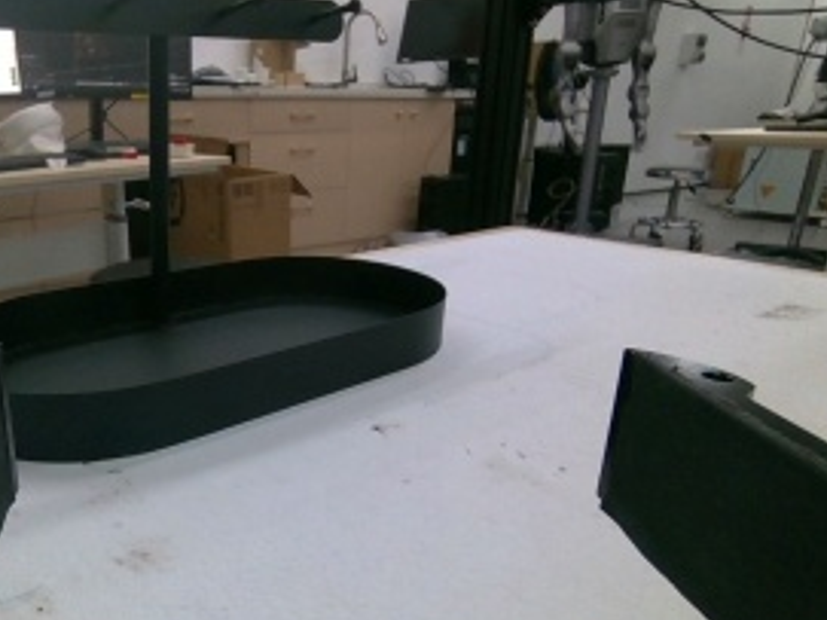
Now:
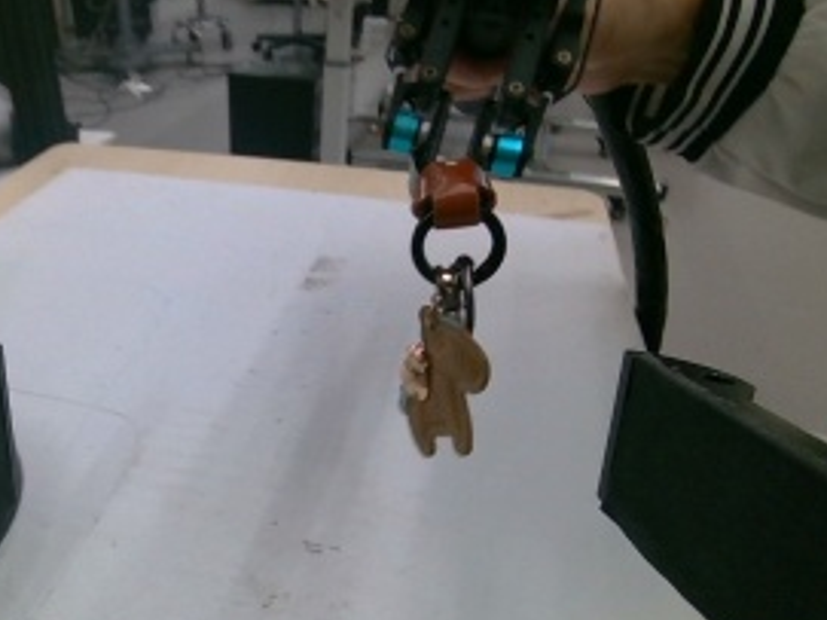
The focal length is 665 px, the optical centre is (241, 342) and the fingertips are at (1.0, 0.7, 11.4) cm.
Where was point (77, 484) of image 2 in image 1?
[488, 357]
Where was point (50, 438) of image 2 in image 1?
[468, 334]
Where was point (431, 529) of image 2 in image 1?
out of view
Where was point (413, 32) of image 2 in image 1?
out of view
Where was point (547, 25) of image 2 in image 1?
out of view
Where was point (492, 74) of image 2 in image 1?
out of view
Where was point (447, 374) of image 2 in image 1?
out of view
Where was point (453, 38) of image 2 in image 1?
out of view
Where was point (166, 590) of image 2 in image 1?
[555, 419]
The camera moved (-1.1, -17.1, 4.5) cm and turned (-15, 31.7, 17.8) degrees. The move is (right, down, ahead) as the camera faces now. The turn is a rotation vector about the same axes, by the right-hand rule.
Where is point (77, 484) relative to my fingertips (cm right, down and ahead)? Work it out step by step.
In image 1: (488, 357)
Lens distortion: small
Corrected for the turn = (488, 357) rotated by (15, -31.7, -17.8) degrees = (78, 162)
Shift in y = 162 - 484 = -322 px
Pixels from centre = 162 - 342 = -180 px
Depth = (focal length * move down - pixels from centre * move ahead) / shift = (665 * (-17.1) - (-180) * 4.5) / (-322) = (-11371.5 - (-810)) / (-322) = -10561.5 / (-322) = 32.8 cm
Right of the camera = (x - centre x) * depth / focal length = (77 - 241) * 32.8 / 665 = -8.1 cm
Down from the camera = (y - centre y) * depth / focal length = (484 - 342) * 32.8 / 665 = 7.0 cm
Offset = (right, down, depth) - fingertips = (-8.1, 7.0, 32.8) - (1.0, 0.7, 11.4) = (-9.1, 6.3, 21.4) cm
Is that point where the fingertips would close? no
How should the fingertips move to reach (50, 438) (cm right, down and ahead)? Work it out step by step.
In image 1: (468, 334)
Lens distortion: small
Corrected for the turn = (468, 334) rotated by (15, -31.7, -17.8) degrees = (52, 143)
Shift in y = 143 - 438 = -295 px
Pixels from centre = 143 - 342 = -199 px
Depth = (focal length * move down - pixels from centre * move ahead) / shift = (665 * (-17.1) - (-199) * 4.5) / (-295) = (-11371.5 - (-895.5)) / (-295) = -10476 / (-295) = 35.5 cm
Right of the camera = (x - centre x) * depth / focal length = (50 - 241) * 35.5 / 665 = -10.2 cm
Down from the camera = (y - centre y) * depth / focal length = (438 - 342) * 35.5 / 665 = 5.1 cm
Offset = (right, down, depth) - fingertips = (-10.2, 5.1, 35.5) - (1.0, 0.7, 11.4) = (-11.2, 4.4, 24.1) cm
Is that point where the fingertips would close? no
